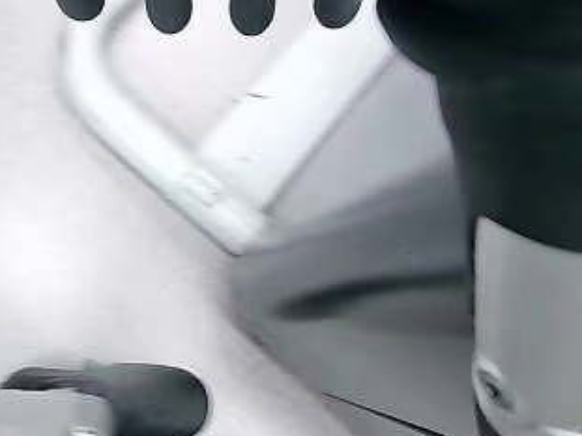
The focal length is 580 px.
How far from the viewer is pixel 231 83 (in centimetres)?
67.7

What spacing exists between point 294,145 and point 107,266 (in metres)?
0.26

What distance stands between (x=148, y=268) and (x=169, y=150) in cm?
13.0

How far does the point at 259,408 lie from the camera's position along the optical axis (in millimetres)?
606

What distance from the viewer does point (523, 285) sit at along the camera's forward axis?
0.10 m

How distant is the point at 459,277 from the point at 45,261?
457 millimetres

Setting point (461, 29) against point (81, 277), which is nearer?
point (461, 29)

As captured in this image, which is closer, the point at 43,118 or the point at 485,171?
the point at 485,171

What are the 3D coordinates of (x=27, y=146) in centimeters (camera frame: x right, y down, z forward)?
(-27.4, -7.4, 58.6)

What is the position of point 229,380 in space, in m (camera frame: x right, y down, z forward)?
(-0.065, 0.167, 0.605)

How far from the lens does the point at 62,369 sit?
0.55 meters

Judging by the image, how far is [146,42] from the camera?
651 mm

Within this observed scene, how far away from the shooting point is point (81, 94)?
2.004ft

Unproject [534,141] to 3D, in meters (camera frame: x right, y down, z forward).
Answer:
(0.033, -0.010, 0.082)

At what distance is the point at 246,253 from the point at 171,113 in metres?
0.19

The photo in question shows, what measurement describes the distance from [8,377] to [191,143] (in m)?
0.30

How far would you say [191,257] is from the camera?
0.62 meters

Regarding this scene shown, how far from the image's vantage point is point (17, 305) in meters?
0.56

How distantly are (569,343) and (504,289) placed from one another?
0.01 metres

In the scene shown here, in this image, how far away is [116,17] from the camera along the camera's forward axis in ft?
2.11
